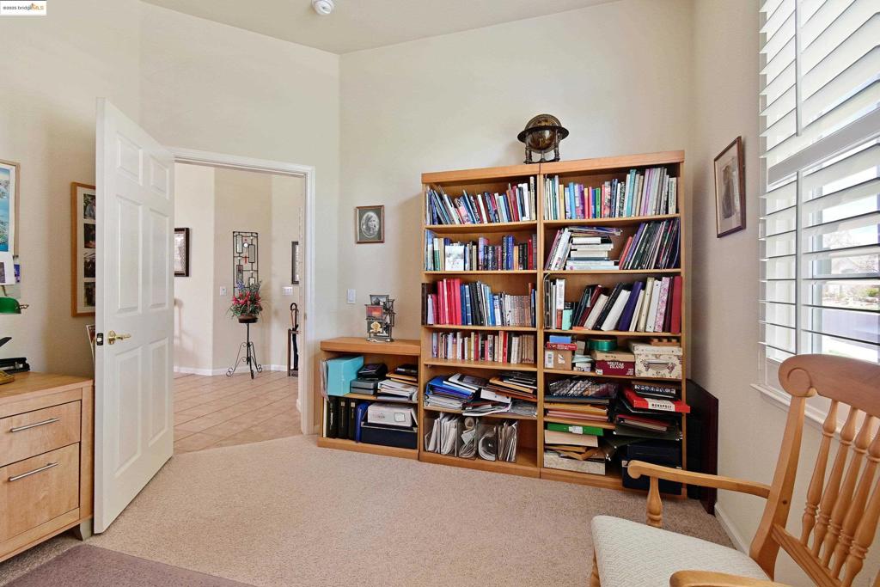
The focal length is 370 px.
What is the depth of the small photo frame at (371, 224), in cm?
285.5
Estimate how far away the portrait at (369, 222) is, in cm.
285.5
